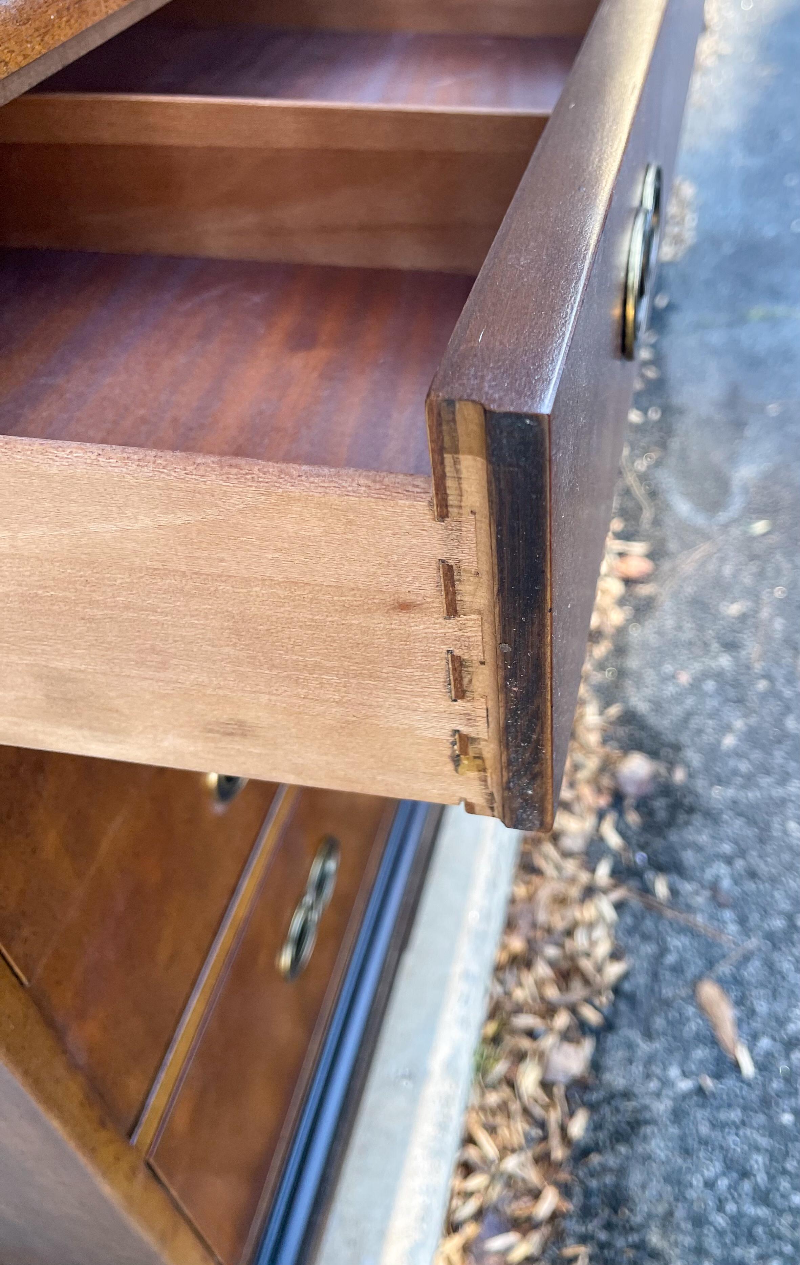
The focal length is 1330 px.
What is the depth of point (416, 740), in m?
0.398
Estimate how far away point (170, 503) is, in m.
0.361
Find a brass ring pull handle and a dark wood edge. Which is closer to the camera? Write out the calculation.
Brass ring pull handle: pixel (642, 261), depth ~ 42.8 cm
Dark wood edge: pixel (523, 614), depth ~ 34.7 cm
Comparison: 34.7 < 42.8
Answer: dark wood edge
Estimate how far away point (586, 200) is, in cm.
35.7
